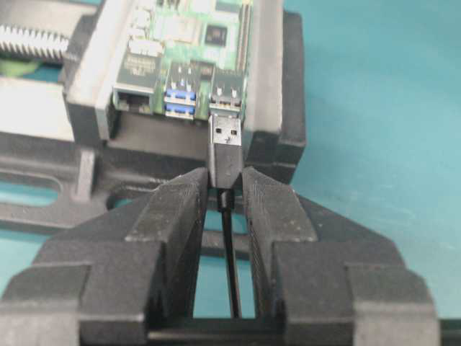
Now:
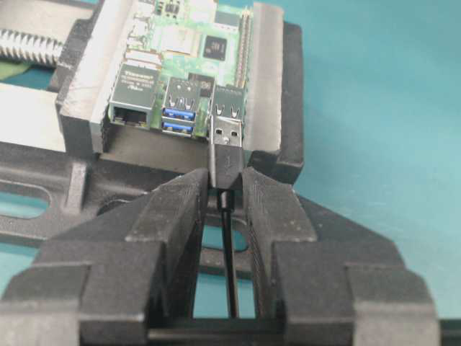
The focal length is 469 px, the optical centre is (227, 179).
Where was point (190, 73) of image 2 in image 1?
[191, 60]
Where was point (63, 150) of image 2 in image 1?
[71, 139]
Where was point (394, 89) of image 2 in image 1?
[398, 75]
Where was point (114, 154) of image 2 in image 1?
[120, 141]
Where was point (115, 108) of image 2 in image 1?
[119, 93]
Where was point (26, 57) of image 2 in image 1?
[35, 53]
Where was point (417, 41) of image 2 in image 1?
[420, 28]
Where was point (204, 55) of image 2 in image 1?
[205, 43]
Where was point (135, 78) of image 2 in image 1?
[137, 64]
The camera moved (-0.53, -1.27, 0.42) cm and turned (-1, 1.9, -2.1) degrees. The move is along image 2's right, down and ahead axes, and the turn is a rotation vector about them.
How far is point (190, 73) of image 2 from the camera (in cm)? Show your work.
In image 1: (191, 60)
Lens distortion: small
Without the rotation = (191, 60) rotated by (1, -1.9, 2.1) degrees = (180, 49)
Disparity in y = 49 - 73 = -24 px
Pixels from centre = 49 - 179 = -130 px
Depth = (focal length * move down - pixels from centre * move ahead) / disparity = (469 * (-1.27) - (-130) * 0.42) / (-24) = (-595.63 - (-54.6)) / (-24) = -541.03 / (-24) = 22.5 cm
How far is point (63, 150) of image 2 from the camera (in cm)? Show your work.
In image 1: (71, 139)
Lens distortion: small
Without the rotation = (71, 139) rotated by (1, -1.9, 2.1) degrees = (55, 124)
Disparity in y = 124 - 150 = -26 px
Pixels from centre = 124 - 179 = -55 px
Depth = (focal length * move down - pixels from centre * move ahead) / disparity = (469 * (-1.27) - (-55) * 0.42) / (-26) = (-595.63 - (-23.1)) / (-26) = -572.53 / (-26) = 22.0 cm
